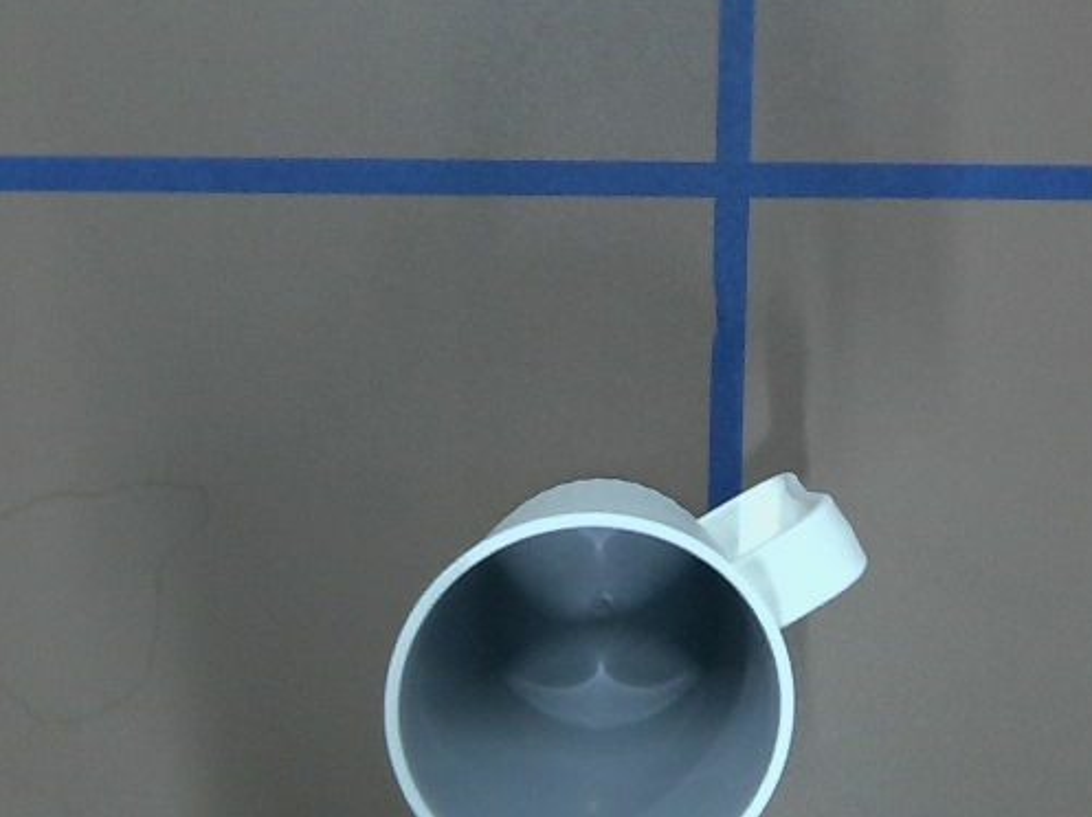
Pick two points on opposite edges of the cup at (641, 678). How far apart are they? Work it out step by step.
Actual size ≈ 8.2 cm
Edges: (424, 591), (790, 739)
Size in pixels = √((790 − 424)² + (739 − 591)²) = 395 px
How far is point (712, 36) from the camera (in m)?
0.289
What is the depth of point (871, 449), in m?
0.300
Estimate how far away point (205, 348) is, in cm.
29.7
